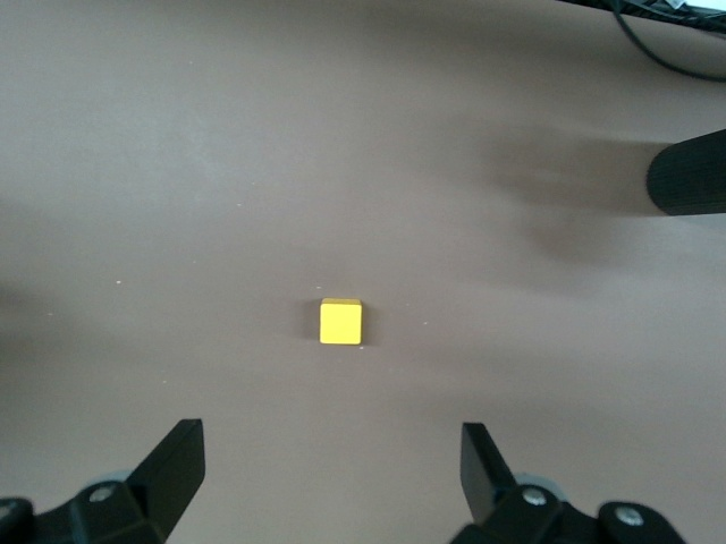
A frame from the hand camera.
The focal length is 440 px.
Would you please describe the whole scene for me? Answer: A small yellow cube sits near the middle of a plain greyish surface, with two black gripper fingers reaching in from the bottom edge. On the right is part of a dark, rounded object casting a soft shadow. A black cable curves through the top right corner, next to something dark that is only partly in view.
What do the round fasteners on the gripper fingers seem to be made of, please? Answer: Shiny, silvery metal
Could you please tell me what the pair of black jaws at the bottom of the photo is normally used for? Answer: They are normally used for gripping and picking up objects.
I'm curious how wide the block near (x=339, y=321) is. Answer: Approximately 54 mm.
